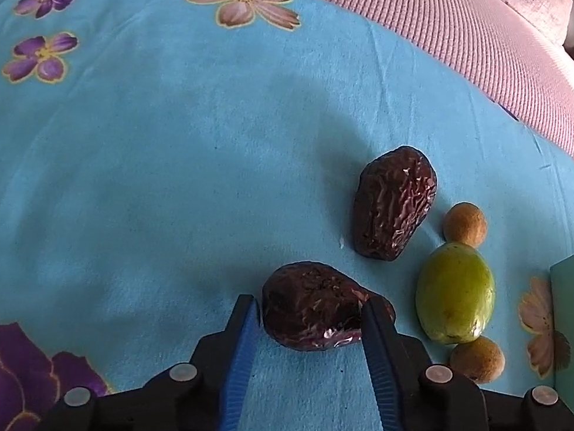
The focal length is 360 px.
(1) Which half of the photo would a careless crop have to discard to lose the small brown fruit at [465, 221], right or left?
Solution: right
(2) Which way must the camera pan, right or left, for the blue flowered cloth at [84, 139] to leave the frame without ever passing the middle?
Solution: right
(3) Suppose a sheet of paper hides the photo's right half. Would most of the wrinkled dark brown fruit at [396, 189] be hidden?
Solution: yes
